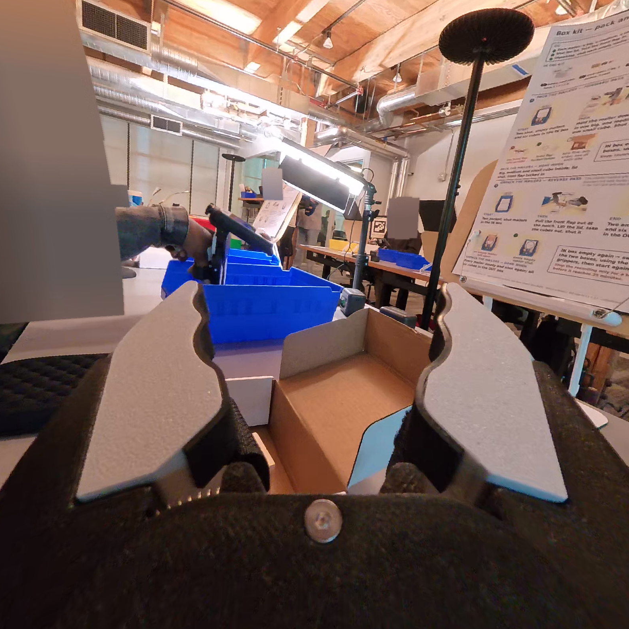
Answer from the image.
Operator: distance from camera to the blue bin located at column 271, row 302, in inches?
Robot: Depth: 21.6 inches.
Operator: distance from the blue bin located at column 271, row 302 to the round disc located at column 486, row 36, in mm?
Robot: I get 1709 millimeters.
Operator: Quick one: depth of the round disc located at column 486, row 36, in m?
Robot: About 1.360 meters from the camera.
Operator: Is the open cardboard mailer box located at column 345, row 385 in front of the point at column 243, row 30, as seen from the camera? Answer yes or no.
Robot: yes
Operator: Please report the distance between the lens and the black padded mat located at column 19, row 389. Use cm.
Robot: 31.9 centimeters.
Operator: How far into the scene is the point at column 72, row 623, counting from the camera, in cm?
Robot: About 4.3 centimeters.
